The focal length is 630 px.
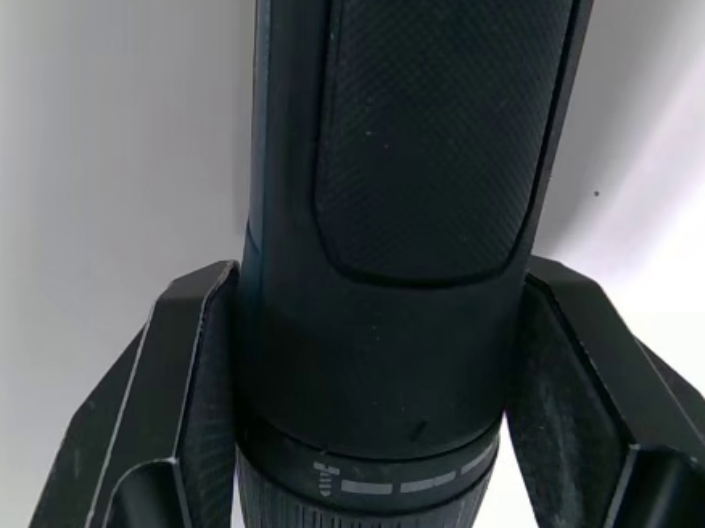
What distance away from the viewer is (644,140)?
95 mm

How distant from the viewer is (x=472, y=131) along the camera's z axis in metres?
0.07

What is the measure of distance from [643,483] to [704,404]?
0.01 meters

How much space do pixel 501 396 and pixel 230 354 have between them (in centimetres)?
3.7

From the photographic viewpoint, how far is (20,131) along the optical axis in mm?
94

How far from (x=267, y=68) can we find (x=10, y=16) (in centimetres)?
4.5

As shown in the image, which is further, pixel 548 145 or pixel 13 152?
pixel 13 152

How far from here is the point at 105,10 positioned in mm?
82

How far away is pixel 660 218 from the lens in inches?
4.02

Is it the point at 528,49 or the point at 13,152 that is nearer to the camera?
the point at 528,49

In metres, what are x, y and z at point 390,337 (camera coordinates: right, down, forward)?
(0.004, 0.008, 0.073)

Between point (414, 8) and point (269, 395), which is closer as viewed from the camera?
point (414, 8)

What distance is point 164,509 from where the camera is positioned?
0.202ft

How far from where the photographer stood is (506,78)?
6.4 cm

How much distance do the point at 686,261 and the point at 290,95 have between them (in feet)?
0.25

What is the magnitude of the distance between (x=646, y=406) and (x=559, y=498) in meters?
0.02

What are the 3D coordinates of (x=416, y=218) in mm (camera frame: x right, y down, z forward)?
(7, -5, 67)

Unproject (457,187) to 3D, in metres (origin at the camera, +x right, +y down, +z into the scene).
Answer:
(0.011, -0.008, 0.067)

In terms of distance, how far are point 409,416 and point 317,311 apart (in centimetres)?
1.8

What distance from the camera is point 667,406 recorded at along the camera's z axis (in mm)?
64

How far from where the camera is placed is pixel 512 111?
0.218 ft
